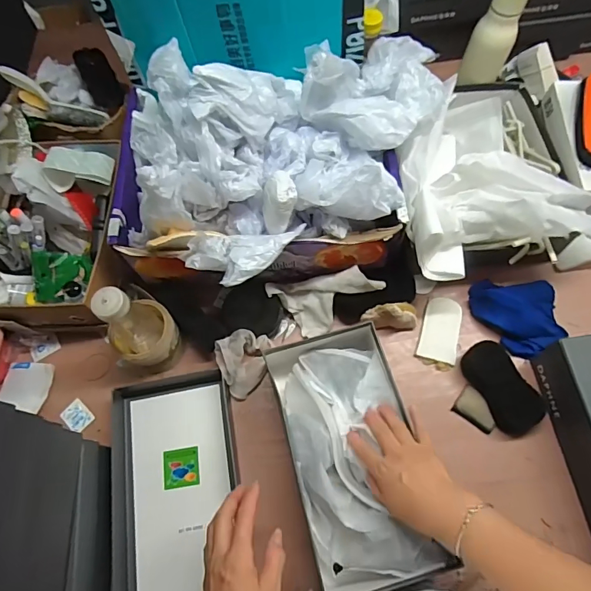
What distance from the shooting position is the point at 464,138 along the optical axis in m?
0.652

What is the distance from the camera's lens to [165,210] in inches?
20.90

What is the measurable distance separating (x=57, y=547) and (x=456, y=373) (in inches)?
21.45

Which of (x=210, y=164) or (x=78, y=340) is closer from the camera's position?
(x=210, y=164)

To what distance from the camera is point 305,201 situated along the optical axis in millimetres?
531

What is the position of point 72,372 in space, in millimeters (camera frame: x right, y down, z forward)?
(-347, 120, 663)

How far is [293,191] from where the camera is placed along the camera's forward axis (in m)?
0.517

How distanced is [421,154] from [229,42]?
319mm

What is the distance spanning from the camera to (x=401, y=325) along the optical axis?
0.636 m

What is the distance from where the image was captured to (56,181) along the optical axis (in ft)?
2.204

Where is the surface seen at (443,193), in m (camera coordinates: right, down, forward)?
(0.195, -0.134, 0.563)

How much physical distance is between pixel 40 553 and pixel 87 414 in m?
0.229

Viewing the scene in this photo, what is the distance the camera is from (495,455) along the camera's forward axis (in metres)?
0.582

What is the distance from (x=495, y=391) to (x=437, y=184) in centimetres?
29.9

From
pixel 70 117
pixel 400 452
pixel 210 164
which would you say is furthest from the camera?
pixel 70 117

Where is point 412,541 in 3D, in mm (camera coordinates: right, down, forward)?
(131, 277, 480)

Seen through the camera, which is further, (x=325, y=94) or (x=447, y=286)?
(x=447, y=286)

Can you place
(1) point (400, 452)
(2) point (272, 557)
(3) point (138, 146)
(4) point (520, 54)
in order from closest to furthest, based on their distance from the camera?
1. (2) point (272, 557)
2. (1) point (400, 452)
3. (3) point (138, 146)
4. (4) point (520, 54)

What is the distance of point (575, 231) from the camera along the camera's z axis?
0.555 m

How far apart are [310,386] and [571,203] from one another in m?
0.443

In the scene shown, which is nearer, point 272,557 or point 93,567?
point 272,557

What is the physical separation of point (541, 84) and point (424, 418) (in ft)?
2.084

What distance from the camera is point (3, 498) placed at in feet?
1.253
